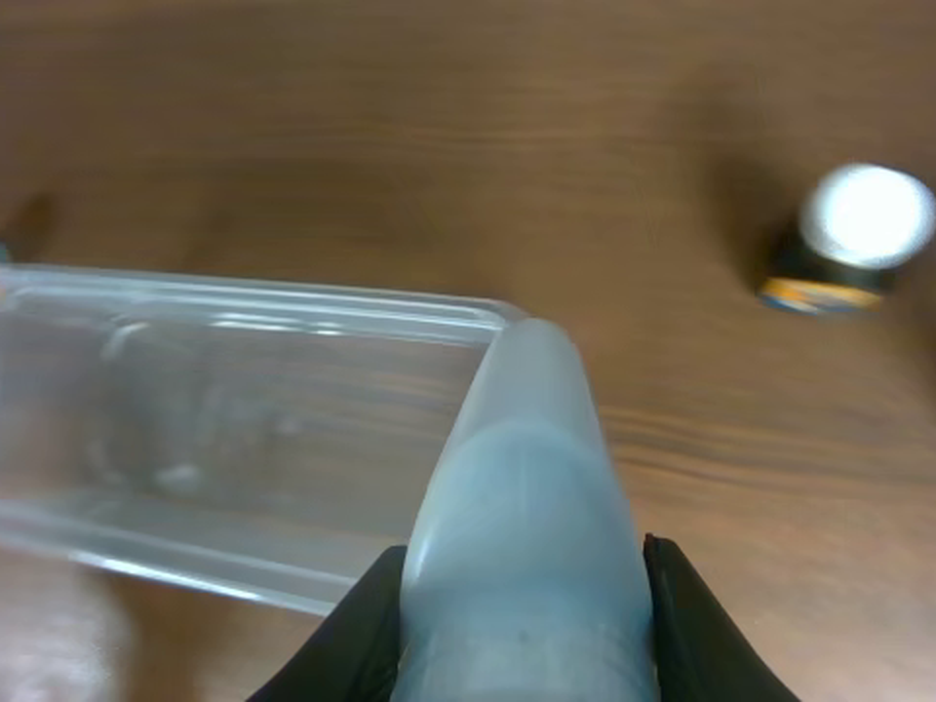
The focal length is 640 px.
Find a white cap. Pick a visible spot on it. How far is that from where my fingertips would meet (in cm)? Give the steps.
Where the fingertips would meet: at (498, 581), depth ≈ 9.5 cm
White cap: at (870, 211), depth ≈ 20.9 cm
Ahead = object depth - fingertip depth = 20.9 - 9.5 = 11.4 cm
Right of the fingertips ≈ 12.4 cm
Down from the fingertips ≈ -8.1 cm
Total distance = √(ahead² + right² + down²) = √(11.4² + 12.4² + (-8.1)²) = 18.7 cm
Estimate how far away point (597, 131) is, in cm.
34.9
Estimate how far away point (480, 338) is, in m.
0.354
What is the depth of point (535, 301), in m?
0.348
